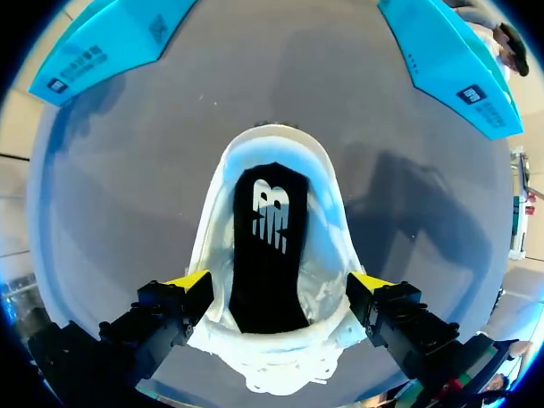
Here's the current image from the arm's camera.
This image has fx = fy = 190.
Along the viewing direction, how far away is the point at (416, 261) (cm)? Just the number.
20.0
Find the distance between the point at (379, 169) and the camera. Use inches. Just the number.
7.7
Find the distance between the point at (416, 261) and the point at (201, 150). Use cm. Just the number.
31.4
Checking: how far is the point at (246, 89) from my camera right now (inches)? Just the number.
7.5
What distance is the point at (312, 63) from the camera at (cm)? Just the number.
19.2
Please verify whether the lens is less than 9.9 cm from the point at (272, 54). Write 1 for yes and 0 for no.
0
